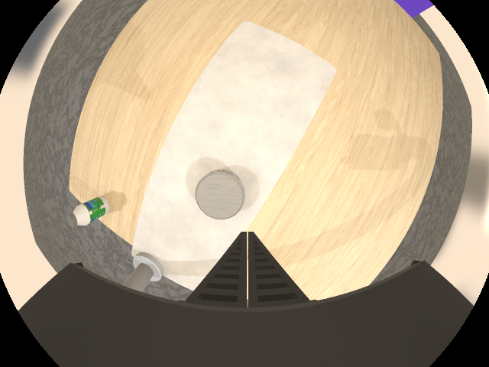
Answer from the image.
Along the tool axis, the bottle sits beyond the tool tip by 0.119 meters.
The TCP must translate sideways to align with the can, by 0.043 meters left.
The spot at pixel <322, 61> lies roughly 0.354 meters from the fingertips.
To land the fingertips on the spot at pixel <189, 24>, translate the gripper 0.127 meters left, 0.355 meters up and 0.194 meters forward.
Centering the claw on the spot at pixel <297, 29> means moving it 0.110 meters right and 0.335 meters up.
In the gripper's forward direction, the gap from the tips to the can measures 0.156 meters.
